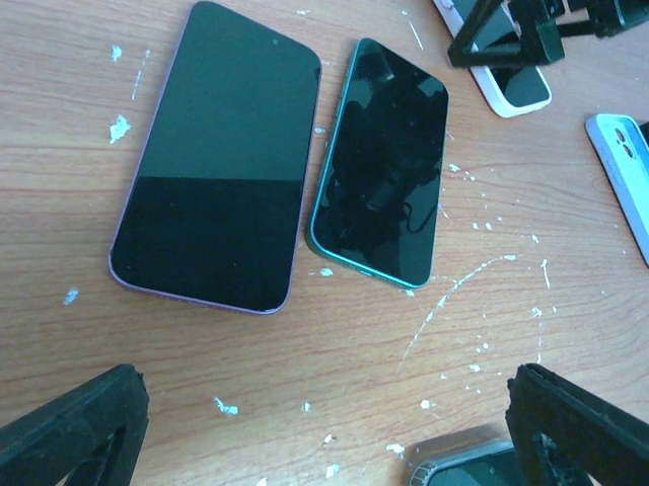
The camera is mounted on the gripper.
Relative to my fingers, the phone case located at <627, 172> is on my right.
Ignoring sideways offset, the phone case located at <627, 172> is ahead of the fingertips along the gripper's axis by 28.8 cm.
